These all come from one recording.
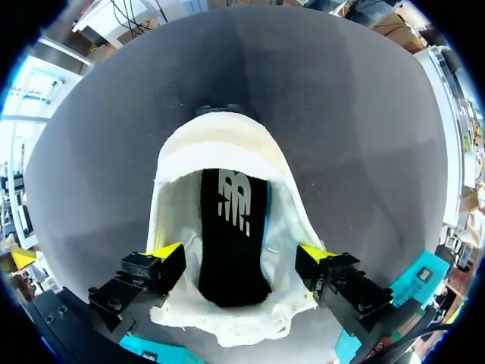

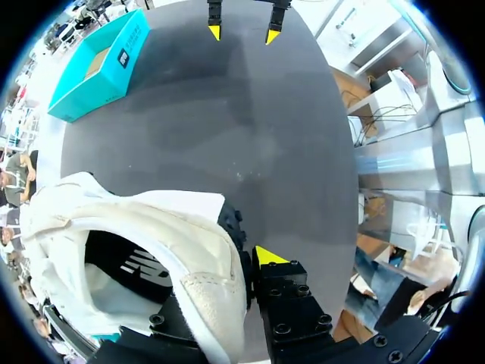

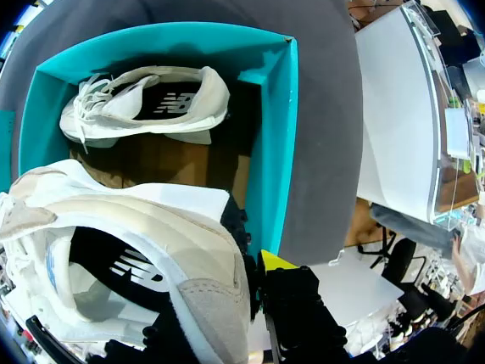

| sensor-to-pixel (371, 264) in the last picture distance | 1291 mm |
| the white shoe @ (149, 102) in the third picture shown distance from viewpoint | 205 mm |
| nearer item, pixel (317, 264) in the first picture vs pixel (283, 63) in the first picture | Pixel (317, 264) in the first picture |
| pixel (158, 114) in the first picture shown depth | 157 mm |
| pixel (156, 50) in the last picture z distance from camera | 152 mm |
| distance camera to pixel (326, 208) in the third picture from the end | 178 mm |
